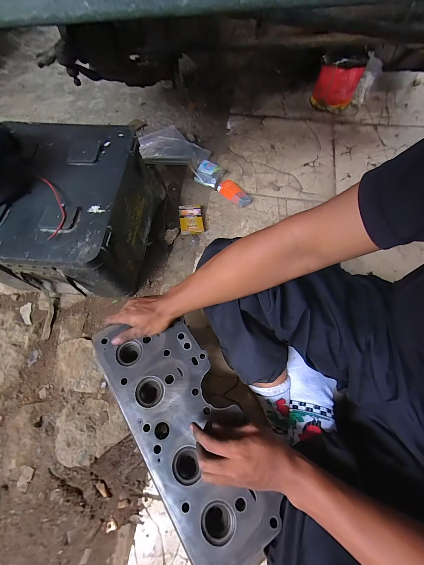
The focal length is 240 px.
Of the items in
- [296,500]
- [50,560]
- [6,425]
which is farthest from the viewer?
[6,425]

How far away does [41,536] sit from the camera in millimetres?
457

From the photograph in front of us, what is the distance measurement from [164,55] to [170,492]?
0.95 m

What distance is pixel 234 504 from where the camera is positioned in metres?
0.36

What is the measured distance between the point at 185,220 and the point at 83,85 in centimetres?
87.6

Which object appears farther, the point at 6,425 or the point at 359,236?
the point at 6,425

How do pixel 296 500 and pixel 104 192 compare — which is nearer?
pixel 296 500

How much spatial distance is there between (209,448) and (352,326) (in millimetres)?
300

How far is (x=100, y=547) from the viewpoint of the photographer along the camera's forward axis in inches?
17.71

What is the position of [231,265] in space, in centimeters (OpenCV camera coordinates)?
(2.9, -2.4, 34.6)

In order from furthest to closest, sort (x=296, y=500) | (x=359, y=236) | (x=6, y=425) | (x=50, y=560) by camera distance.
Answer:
(x=6, y=425) > (x=50, y=560) > (x=296, y=500) > (x=359, y=236)

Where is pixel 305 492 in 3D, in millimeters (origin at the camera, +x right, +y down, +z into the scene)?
(124, 280, 316)

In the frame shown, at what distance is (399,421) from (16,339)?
83.0cm

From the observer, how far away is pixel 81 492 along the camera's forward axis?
48.4 centimetres

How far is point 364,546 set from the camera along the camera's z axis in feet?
0.87

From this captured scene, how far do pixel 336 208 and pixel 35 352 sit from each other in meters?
0.73

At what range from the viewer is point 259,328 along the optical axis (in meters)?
0.42

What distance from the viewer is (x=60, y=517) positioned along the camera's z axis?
467 millimetres

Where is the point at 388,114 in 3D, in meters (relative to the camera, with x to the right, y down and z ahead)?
(0.670, -0.639, 0.904)

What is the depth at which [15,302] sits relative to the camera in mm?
665

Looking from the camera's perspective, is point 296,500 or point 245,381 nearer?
point 296,500

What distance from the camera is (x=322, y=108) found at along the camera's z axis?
91.5cm

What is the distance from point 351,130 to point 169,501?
1.18 meters
